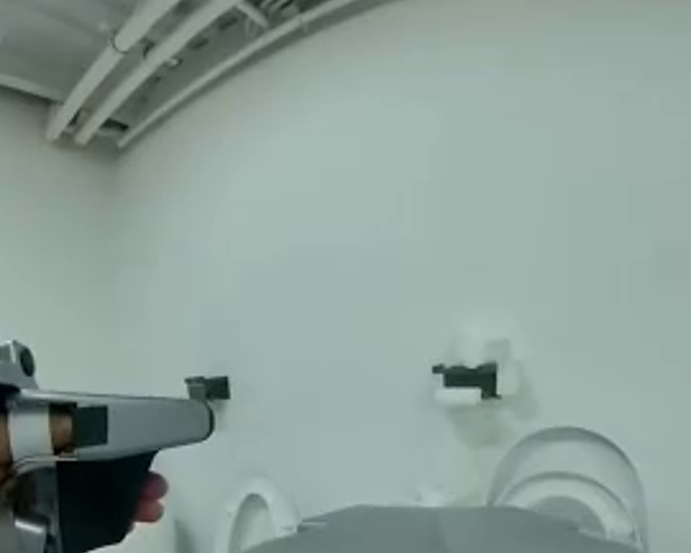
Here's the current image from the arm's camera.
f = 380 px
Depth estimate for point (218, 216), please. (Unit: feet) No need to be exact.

6 ft

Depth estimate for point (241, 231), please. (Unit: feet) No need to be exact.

5 ft

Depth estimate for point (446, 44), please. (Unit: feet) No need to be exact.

4 ft

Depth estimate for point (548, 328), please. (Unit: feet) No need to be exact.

3 ft

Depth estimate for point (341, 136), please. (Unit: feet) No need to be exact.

5 ft

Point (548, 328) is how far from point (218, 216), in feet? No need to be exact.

5 ft

